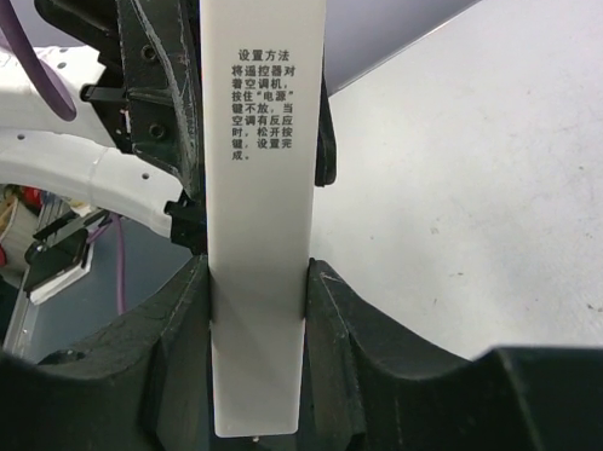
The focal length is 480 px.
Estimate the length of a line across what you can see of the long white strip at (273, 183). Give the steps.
True span ≈ 2.8 cm
Edge pixels: (207, 183), (313, 183)
Span in pixels = 313 − 207 = 106 px
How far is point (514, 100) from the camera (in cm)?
48.0
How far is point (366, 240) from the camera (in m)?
0.493
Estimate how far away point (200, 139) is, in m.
0.134
